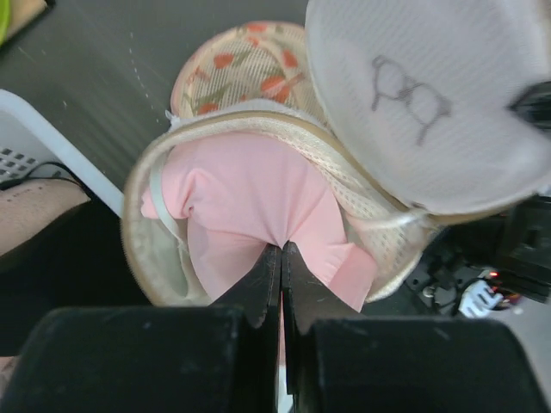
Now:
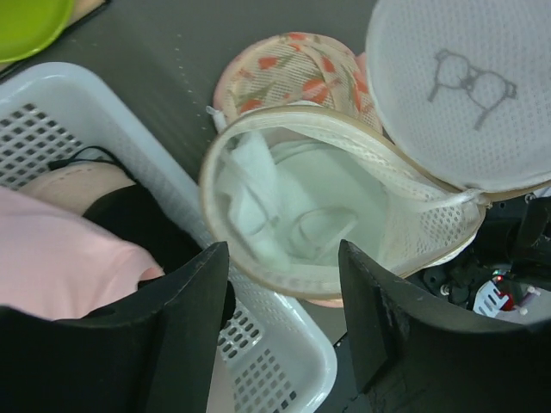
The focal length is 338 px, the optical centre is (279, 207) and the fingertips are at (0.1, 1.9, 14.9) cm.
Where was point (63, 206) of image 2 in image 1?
[7, 231]
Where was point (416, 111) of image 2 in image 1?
[361, 120]
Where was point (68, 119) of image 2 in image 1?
[13, 141]
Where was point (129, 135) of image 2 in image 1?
[61, 159]
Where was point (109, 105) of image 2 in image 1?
[40, 129]
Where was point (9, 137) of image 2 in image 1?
out of view
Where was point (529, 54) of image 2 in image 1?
[460, 68]
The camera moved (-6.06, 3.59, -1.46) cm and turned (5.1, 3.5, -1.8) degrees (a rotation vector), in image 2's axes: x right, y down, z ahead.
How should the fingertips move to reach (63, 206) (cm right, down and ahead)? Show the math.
Same point in image 1: (7, 231)
Lens distortion: small
Corrected for the turn = (7, 231) rotated by (-5.1, -3.5, 1.8) degrees = (-33, 254)
Shift in x = -33 - 63 = -96 px
Pixels from centre = -33 - 279 = -312 px
Depth = (focal length * move right - pixels from centre * move ahead) / shift = (338 * (-6.06) - (-312) * (-1.46)) / (-96) = (-2048.28 - 455.52) / (-96) = -2503.8 / (-96) = 26.1 cm
Right of the camera: about -17.0 cm
Down from the camera: about 0.0 cm
From the fingertips = (right, down, depth) - fingertips = (-17.0, 0.0, 26.1) - (0.1, 1.9, 14.9) = (-17.1, -1.9, 11.2) cm
Between the fingers? no
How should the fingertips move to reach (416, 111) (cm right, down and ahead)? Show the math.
Same point in image 1: (361, 120)
Lens distortion: small
Corrected for the turn = (361, 120) rotated by (-5.1, -3.5, 1.8) degrees = (340, 155)
Shift in x = 340 - 416 = -76 px
Pixels from centre = 340 - 279 = 61 px
Depth = (focal length * move right - pixels from centre * move ahead) / shift = (338 * (-6.06) - 61 * (-1.46)) / (-76) = (-2048.28 - (-89.06)) / (-76) = -1959.22 / (-76) = 25.8 cm
Right of the camera = (x - centre x) * depth / focal length = (416 - 279) * 25.8 / 338 = 10.5 cm
Down from the camera = (y - centre y) * depth / focal length = (111 - 207) * 25.8 / 338 = -7.3 cm
From the fingertips = (right, down, depth) - fingertips = (10.5, -7.3, 25.8) - (0.1, 1.9, 14.9) = (10.4, -9.2, 10.9) cm
Between the fingers? no
